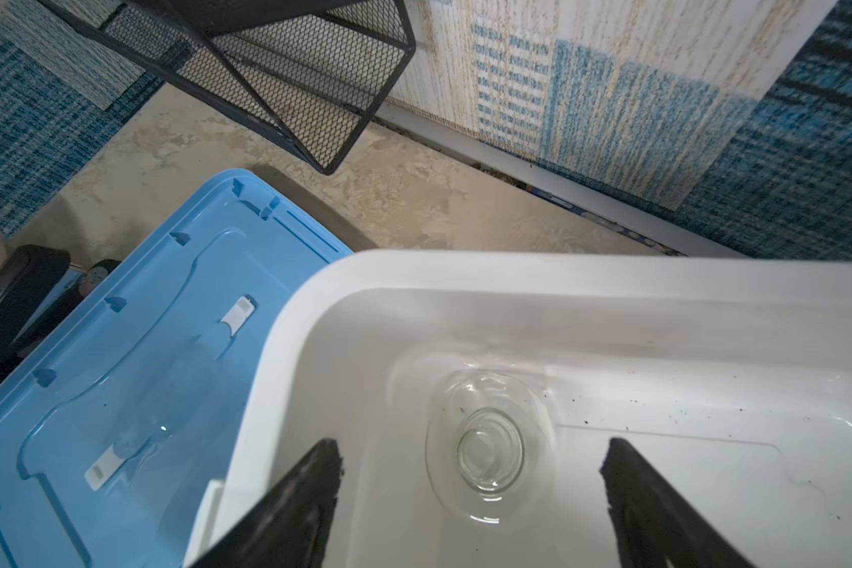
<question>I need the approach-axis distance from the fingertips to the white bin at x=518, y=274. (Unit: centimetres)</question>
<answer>~3.0 cm</answer>
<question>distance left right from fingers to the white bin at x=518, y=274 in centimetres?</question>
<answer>1.5 cm to the right</answer>
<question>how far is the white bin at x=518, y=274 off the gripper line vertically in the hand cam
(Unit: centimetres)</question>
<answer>3.9 cm up</answer>
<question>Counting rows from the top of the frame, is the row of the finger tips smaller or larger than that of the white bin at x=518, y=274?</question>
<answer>larger</answer>
